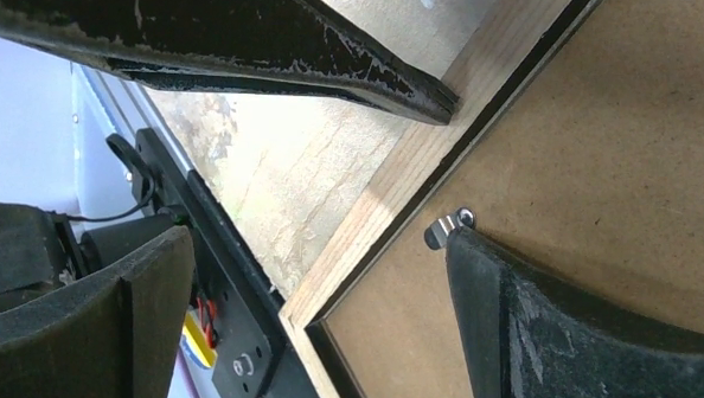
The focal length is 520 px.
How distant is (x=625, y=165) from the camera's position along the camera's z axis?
0.12m

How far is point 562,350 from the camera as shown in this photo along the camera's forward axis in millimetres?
82

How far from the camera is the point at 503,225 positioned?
0.14m

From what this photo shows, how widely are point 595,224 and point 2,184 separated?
0.61 metres

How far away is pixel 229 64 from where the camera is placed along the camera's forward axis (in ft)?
0.23

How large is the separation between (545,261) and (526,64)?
0.165 ft

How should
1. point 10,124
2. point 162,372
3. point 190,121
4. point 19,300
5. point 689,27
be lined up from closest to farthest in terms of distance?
point 689,27 < point 162,372 < point 19,300 < point 190,121 < point 10,124

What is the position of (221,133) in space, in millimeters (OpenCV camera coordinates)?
(-74, -37, 286)

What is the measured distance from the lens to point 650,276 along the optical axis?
117mm

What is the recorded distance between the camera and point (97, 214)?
21.81 inches

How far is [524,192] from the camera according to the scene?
0.445ft

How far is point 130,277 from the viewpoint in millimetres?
100

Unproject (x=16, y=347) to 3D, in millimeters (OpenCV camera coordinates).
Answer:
(-43, 19, 64)

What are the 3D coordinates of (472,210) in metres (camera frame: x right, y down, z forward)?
(0.034, 0.003, 0.151)

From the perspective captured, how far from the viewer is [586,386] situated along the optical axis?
7.5cm

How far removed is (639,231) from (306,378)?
19.2 centimetres

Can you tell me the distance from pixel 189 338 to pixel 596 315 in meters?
0.33

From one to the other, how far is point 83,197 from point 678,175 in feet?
2.01

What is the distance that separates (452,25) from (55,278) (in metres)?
0.23

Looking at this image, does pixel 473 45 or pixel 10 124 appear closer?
pixel 473 45

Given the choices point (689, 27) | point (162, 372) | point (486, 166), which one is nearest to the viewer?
point (689, 27)

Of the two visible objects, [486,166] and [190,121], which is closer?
[486,166]

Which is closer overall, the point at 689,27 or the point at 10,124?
the point at 689,27
